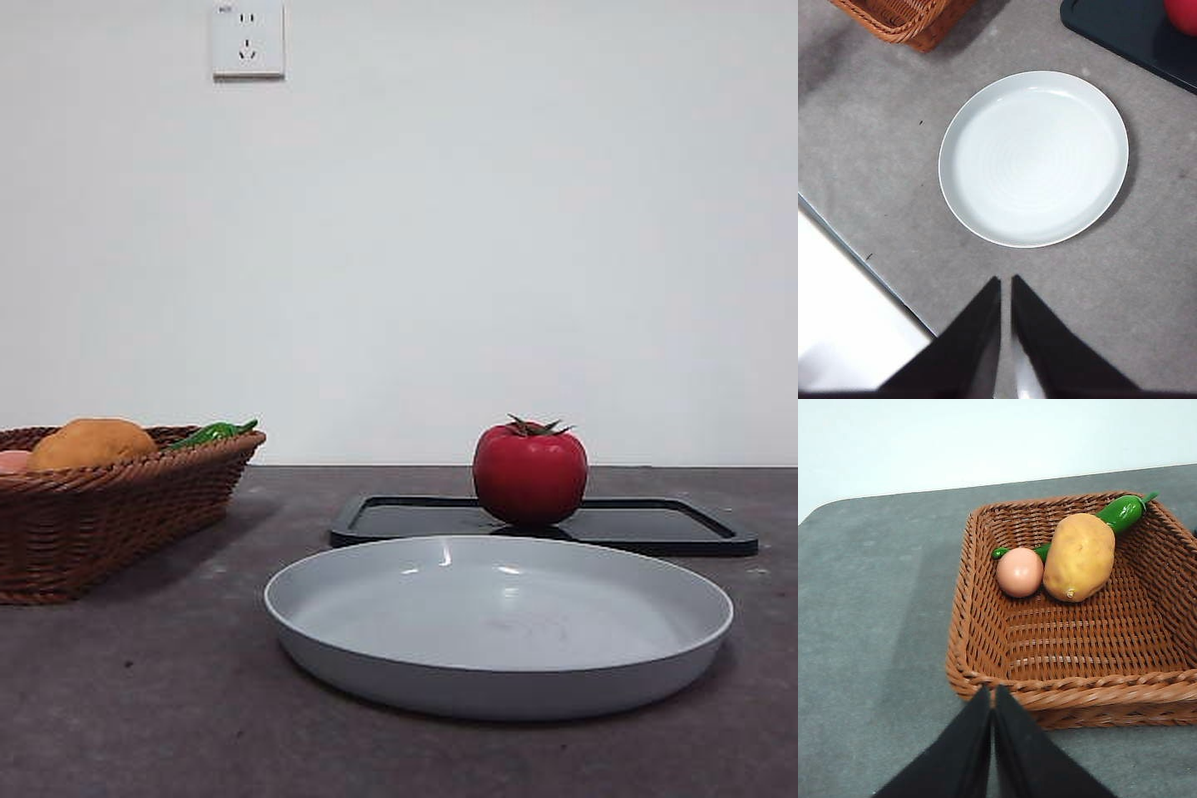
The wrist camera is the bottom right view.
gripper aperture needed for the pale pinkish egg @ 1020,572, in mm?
approximately 42 mm
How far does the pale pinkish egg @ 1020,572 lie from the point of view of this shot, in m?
approximately 0.337 m
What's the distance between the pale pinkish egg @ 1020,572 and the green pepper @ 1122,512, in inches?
approximately 5.3 in
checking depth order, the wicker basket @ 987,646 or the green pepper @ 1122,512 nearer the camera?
the wicker basket
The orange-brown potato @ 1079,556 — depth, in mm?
approximately 311 mm
